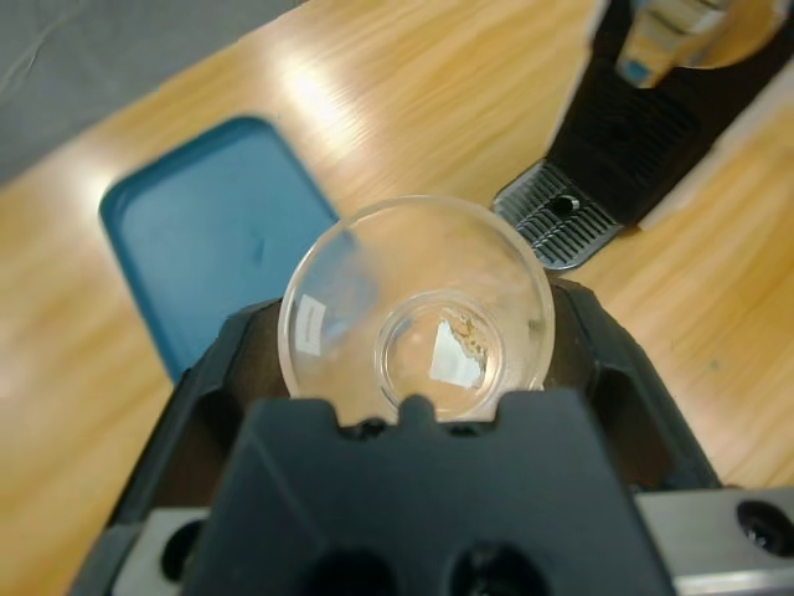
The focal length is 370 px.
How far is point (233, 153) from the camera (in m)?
0.34
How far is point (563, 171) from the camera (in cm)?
28.7
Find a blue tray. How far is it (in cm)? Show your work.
Location: (211, 226)
Opposite edges: (131, 291), (307, 174)
Size in the image = √((307 - 131)² + (291 - 174)²) = 211 px
Physical size ≈ 17.3 cm
Depth = focal length · physical size / size in the image = 370 · 17.3 / 211 = 30.3 cm
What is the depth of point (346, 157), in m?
0.33
